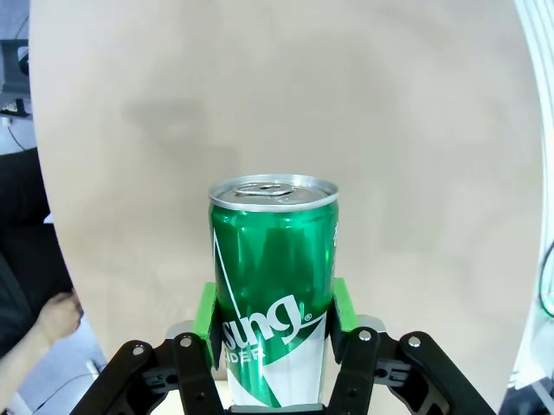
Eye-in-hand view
Input: Can you tell how far the point at (118, 399) is from the camera in inches?
Output: 2.9 inches
Input: Can you tell how far the point at (19, 111) is from the camera in inches?
Output: 41.9 inches
Input: Can you tell how far the can seen at (273, 276) is from the camera in inches?
Output: 4.3 inches
Input: Can you tell how far the point at (483, 143) is from the camera in inches?
Output: 10.2 inches
